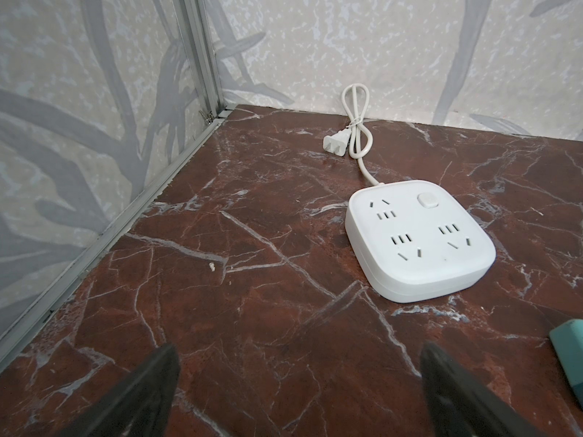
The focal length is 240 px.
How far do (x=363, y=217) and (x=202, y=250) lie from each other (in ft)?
0.474

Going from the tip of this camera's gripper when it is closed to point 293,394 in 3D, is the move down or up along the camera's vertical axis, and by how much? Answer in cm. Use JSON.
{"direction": "down", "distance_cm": 5.1}

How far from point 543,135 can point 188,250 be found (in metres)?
0.524

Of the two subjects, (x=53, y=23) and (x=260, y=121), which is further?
(x=260, y=121)

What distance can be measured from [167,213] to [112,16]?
0.222m

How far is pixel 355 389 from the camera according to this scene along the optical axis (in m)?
0.152

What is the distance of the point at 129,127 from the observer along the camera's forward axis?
0.322m

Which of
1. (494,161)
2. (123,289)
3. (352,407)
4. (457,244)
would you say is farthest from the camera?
(494,161)

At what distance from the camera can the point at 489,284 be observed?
0.193 metres

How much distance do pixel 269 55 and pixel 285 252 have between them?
12.87 inches

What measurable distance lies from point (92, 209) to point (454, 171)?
429 mm

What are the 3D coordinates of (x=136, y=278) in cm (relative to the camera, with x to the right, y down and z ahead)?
(-12.8, 4.7, 20.9)

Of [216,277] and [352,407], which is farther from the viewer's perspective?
[216,277]

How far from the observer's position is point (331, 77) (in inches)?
15.49

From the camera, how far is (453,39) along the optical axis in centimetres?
32.4

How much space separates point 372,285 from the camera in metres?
0.190

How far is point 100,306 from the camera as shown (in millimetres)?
193

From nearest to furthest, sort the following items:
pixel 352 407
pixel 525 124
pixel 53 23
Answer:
pixel 352 407 < pixel 53 23 < pixel 525 124

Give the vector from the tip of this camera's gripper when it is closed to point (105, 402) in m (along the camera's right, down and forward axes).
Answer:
(-0.052, -0.004, -0.027)

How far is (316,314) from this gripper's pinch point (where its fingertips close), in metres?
0.092

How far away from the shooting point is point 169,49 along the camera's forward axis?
1.189 feet

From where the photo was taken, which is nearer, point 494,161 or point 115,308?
point 115,308

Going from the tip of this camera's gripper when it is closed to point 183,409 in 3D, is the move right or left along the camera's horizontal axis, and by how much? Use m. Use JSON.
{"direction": "left", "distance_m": 0.067}

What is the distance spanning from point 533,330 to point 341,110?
0.367 meters

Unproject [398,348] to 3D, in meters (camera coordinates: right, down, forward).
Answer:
(0.074, 0.083, 0.165)

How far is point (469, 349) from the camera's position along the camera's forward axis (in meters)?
0.163

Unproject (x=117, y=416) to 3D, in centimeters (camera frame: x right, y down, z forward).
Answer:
(-4.6, 4.9, 6.7)
